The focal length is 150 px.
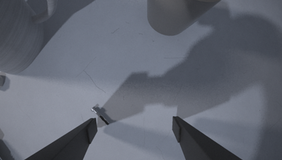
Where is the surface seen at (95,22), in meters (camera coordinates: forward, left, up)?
(0.157, 0.050, 0.064)

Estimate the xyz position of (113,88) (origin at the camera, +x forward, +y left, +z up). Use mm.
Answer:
(147, 27, -8)

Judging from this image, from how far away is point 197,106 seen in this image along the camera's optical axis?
0.153 meters

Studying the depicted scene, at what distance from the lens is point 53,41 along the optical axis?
0.488 feet

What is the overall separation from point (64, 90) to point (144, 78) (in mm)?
82

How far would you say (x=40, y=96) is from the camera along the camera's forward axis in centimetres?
13.8

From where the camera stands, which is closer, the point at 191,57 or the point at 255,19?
the point at 191,57

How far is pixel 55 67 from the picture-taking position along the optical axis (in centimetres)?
14.4

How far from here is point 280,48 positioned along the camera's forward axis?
18.5cm

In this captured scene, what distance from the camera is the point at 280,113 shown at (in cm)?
16.4

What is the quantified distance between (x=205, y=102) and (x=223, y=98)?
2.6 cm

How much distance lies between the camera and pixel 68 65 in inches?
5.76

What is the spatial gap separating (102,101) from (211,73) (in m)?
0.120

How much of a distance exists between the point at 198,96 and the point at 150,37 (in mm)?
81

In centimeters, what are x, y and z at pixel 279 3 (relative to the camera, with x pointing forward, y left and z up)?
(21.2, -31.0, 17.1)

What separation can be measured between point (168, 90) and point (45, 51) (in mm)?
141

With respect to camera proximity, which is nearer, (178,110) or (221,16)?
(178,110)

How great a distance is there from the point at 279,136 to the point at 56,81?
315mm

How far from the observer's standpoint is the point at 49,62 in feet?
0.474

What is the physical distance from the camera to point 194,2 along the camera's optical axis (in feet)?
0.292
